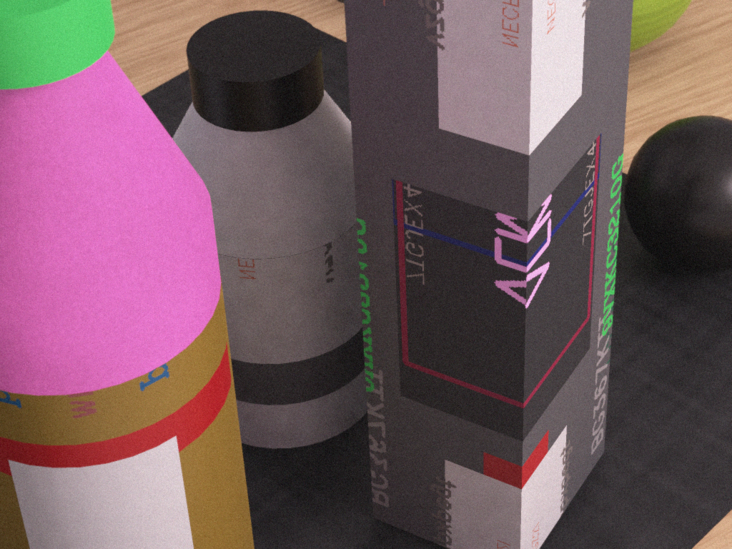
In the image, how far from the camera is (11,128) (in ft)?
0.93

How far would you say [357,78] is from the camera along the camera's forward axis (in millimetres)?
332

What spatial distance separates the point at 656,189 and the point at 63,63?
218mm

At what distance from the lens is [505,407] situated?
36.4 cm

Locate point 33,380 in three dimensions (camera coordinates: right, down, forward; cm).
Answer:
(-5.8, 1.8, 30.0)

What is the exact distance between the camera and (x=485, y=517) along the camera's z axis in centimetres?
38.9

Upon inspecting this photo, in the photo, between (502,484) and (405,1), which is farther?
(502,484)

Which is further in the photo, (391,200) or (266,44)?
(266,44)

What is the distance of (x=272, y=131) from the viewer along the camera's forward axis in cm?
38.4

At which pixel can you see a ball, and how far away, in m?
(684,194), 0.450 m

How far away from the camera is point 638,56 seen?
0.56m

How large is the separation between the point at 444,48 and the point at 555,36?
0.02 m

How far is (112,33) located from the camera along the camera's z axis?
28.6 cm

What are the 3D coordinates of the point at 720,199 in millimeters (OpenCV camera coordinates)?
(92, -19, 449)

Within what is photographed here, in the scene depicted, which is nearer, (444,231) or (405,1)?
(405,1)

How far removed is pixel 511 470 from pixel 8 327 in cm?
12.8

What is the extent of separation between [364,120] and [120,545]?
94 mm

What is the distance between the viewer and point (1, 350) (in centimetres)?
29.7
